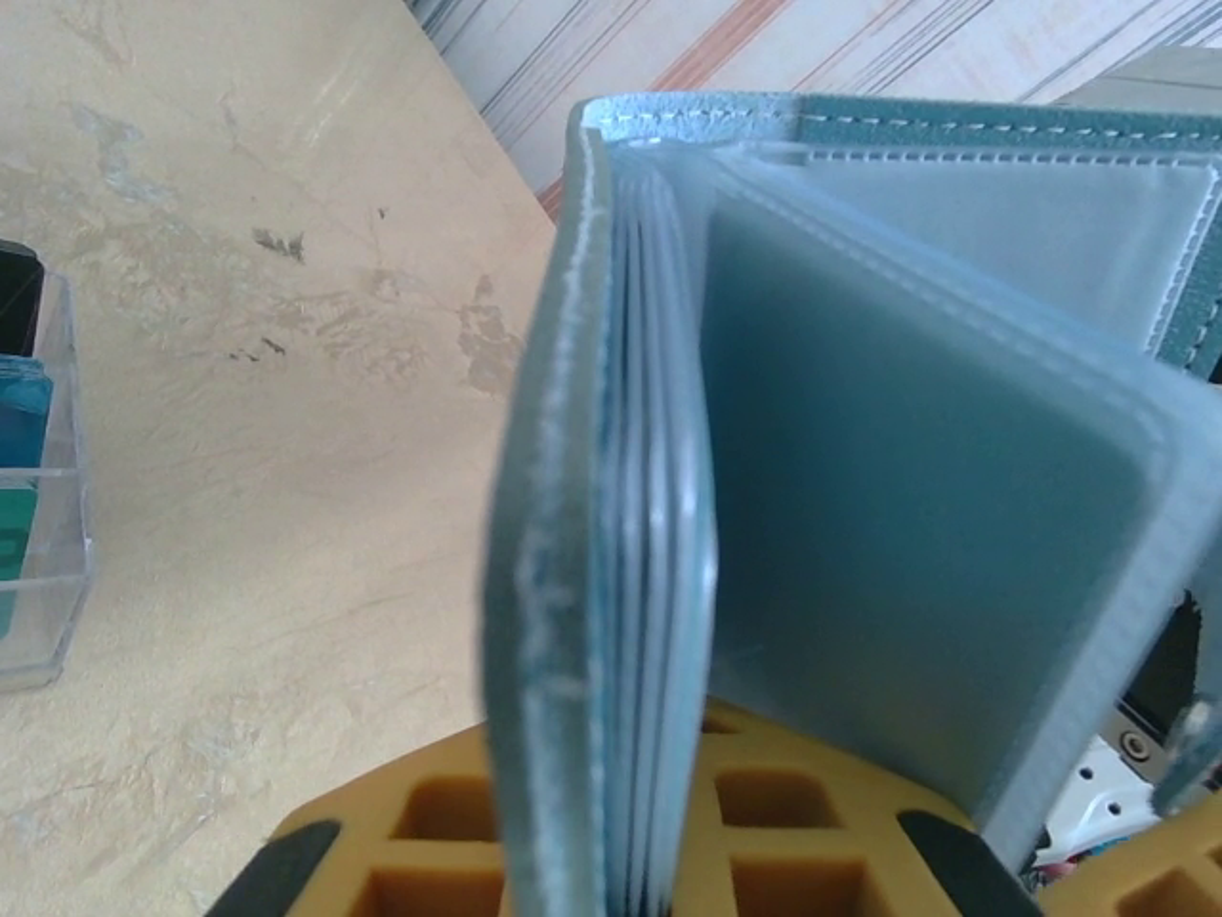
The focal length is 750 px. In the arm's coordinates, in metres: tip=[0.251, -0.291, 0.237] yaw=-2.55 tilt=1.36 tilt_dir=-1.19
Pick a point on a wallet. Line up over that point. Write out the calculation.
Wallet: at (860, 472)
Going straight down, the gripper lands at: (609, 725)
Gap right in the image ~ -0.014 m (measured in the arm's xy plane; from this camera angle, the point appears right of the landing spot)
Gap up in the image ~ 0.004 m
Image right, in the arm's axes = (cos(yaw), sin(yaw)) = (cos(-2.55), sin(-2.55)) = (-0.830, -0.558)
Image up, in the arm's axes = (-sin(yaw), cos(yaw)) = (0.558, -0.830)
Move = gap right * image right + gap up * image up = -0.014 * (-0.830, -0.558) + 0.004 * (0.558, -0.830) = (0.014, 0.004) m
Goal = tip + move = (0.251, -0.291) + (0.014, 0.004) = (0.265, -0.287) m
Length of the move = sqrt(0.014**2 + 0.004**2) = 0.015 m
Lined up already (within 0.02 m)? 0.015 < 0.02, so yes
